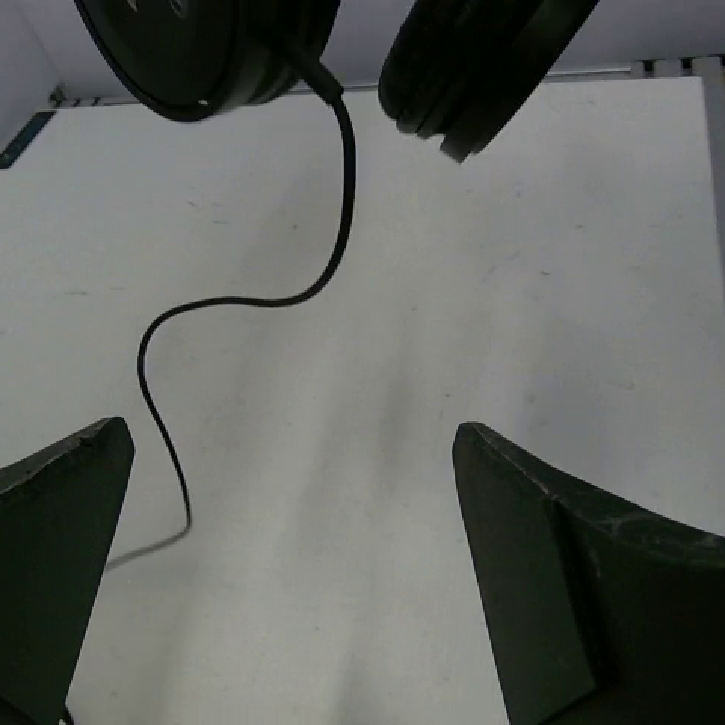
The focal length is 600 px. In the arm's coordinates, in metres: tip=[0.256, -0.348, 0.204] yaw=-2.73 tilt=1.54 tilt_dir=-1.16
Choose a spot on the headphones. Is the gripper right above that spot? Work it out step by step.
Headphones: at (195, 59)
Where the gripper would land: (384, 627)
Offset right in the image ≈ -0.004 m
Offset up in the image ≈ 0.052 m
Image right, in the arm's axes = (cos(yaw), sin(yaw)) = (cos(-2.73), sin(-2.73)) = (-0.916, -0.400)
Image up, in the arm's axes = (-sin(yaw), cos(yaw)) = (0.400, -0.916)
Move = offset right * image right + offset up * image up = -0.004 * (-0.916, -0.400) + 0.052 * (0.400, -0.916) = (0.024, -0.046) m
New position = tip + move = (0.256, -0.348) + (0.024, -0.046) = (0.280, -0.394) m
Distance to move = sqrt(0.024^2 + (-0.046)^2) = 0.052 m
Lined up (within 0.02 m)? 0.052 >= 0.02, so no
